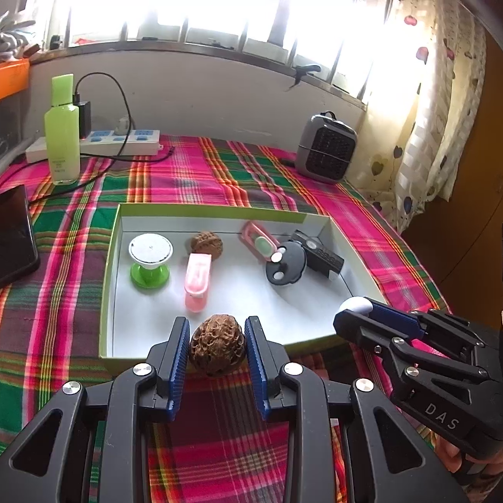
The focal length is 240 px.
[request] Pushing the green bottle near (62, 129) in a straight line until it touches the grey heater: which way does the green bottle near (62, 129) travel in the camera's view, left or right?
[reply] right
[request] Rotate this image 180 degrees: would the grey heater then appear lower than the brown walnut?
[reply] yes
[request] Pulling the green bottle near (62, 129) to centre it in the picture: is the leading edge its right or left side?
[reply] right
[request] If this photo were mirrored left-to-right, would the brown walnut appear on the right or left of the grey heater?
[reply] right
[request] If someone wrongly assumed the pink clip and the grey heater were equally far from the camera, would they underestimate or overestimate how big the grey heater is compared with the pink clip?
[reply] underestimate
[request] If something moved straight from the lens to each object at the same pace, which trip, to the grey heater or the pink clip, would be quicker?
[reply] the pink clip
